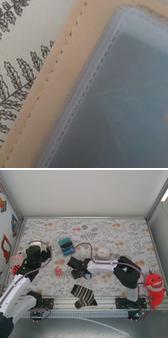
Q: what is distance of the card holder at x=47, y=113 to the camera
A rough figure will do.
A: roughly 98 millimeters
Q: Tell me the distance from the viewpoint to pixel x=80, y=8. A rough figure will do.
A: roughly 98 millimeters
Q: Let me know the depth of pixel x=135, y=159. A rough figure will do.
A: roughly 92 millimeters
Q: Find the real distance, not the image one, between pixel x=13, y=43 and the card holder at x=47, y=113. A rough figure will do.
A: roughly 24 millimeters
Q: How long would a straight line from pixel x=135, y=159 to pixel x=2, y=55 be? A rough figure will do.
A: roughly 52 millimeters
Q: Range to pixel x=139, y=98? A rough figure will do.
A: roughly 93 millimeters
